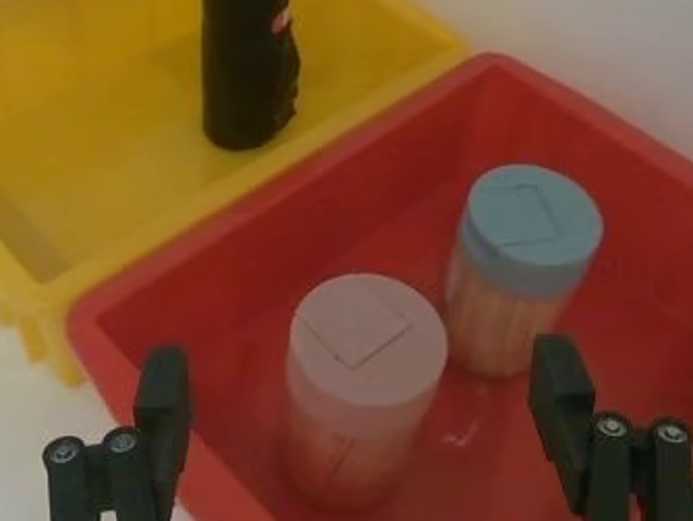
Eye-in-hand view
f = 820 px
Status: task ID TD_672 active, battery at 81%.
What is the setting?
Two plastic bins, one red and one yellow, sit side by side on a whitish surface.
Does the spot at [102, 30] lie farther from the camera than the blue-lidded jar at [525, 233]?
Yes
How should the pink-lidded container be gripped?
Gently around its sides, keeping it upright.
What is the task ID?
TD_672
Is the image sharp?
No, it's soft and a bit blurry.
